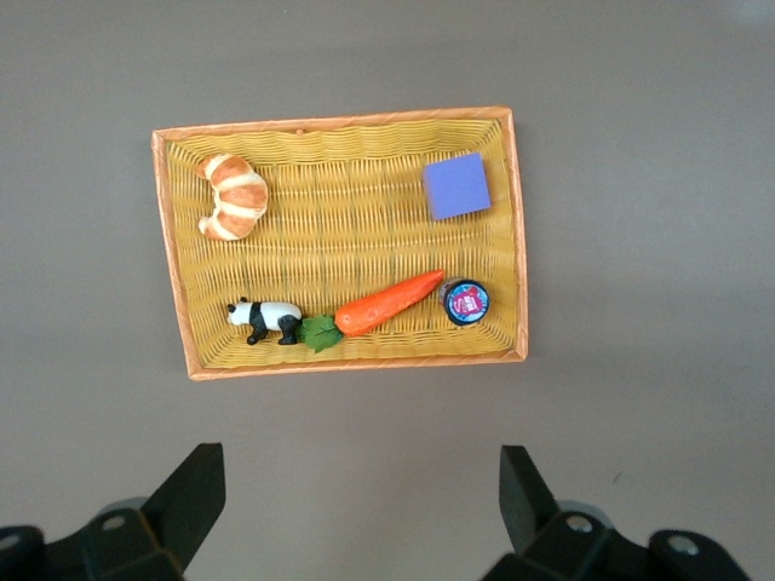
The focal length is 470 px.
Question: How far left or right, up or down, and forward or back must the fingertips move to reach the blue block @ (455, 182)?
Answer: 0.079 m to the right, 0.154 m up, 0.359 m forward

Question: In the wrist camera, up or down from the end effector centerline, how far is the croissant @ (240, 190)?
Answer: 0.148 m up

Question: find the forward offset of the croissant @ (240, 190) from the fingertips along the approach axis
Answer: 0.374 m

Question: Find: distance between gripper tips and the basket @ (345, 230).
Answer: 0.439 m

Question: Checking alignment with the croissant @ (240, 190): does the arm go left or right?
Answer: left

